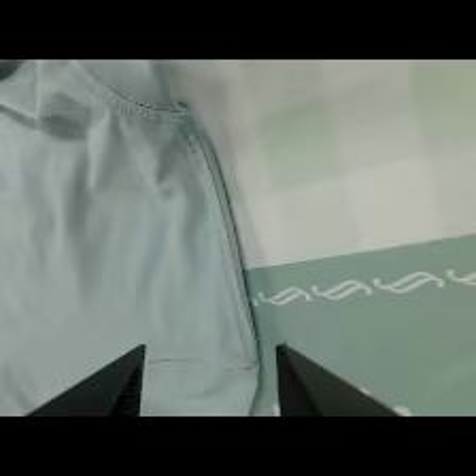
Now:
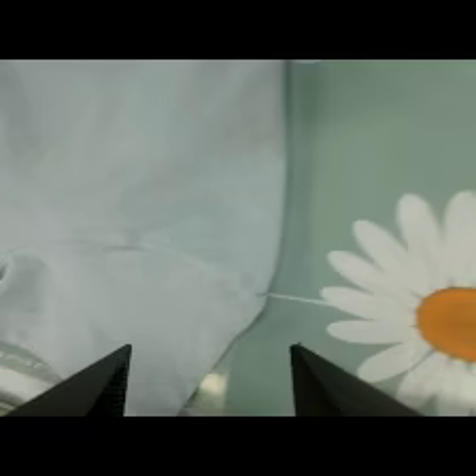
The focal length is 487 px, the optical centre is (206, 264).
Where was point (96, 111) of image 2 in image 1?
[119, 335]
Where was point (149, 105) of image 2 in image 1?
[147, 331]
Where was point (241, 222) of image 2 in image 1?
[206, 402]
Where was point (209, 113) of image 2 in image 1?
[178, 335]
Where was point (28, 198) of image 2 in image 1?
hidden
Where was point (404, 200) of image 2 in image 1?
hidden
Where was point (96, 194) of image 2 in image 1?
hidden
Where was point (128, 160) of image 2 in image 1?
hidden
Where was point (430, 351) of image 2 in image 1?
out of view
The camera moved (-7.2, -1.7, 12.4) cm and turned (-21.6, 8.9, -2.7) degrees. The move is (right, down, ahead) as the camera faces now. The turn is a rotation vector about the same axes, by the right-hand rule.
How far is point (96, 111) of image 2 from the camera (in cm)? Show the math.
Same point in image 1: (119, 335)
Lens distortion: small
Without the rotation = (119, 335) rotated by (21.6, -8.9, 2.7) degrees = (36, 141)
Shift in x = 36 - 96 = -60 px
Pixels from centre = 36 - 206 = -170 px
Depth = (focal length * move right - pixels from centre * move ahead) / shift = (487 * (-7.2) - (-170) * 12.4) / (-60) = (-3506.4 - (-2108)) / (-60) = -1398.4 / (-60) = 23.3 cm
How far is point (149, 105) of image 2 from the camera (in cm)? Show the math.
Same point in image 1: (147, 331)
Lens distortion: small
Without the rotation = (147, 331) rotated by (21.6, -8.9, 2.7) degrees = (66, 139)
Shift in x = 66 - 149 = -83 px
Pixels from centre = 66 - 206 = -140 px
Depth = (focal length * move right - pixels from centre * move ahead) / shift = (487 * (-7.2) - (-140) * 12.4) / (-83) = (-3506.4 - (-1736)) / (-83) = -1770.4 / (-83) = 21.3 cm
